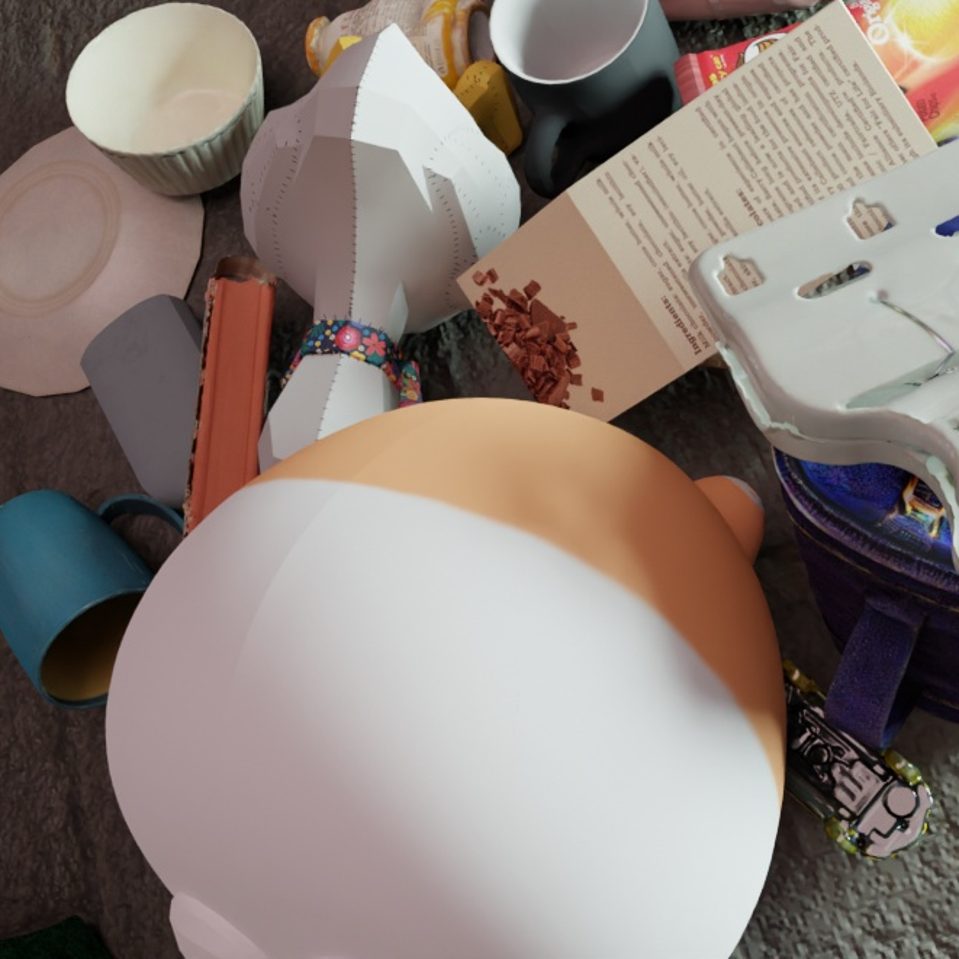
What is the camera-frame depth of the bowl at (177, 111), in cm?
79.9
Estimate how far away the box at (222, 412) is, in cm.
70.4
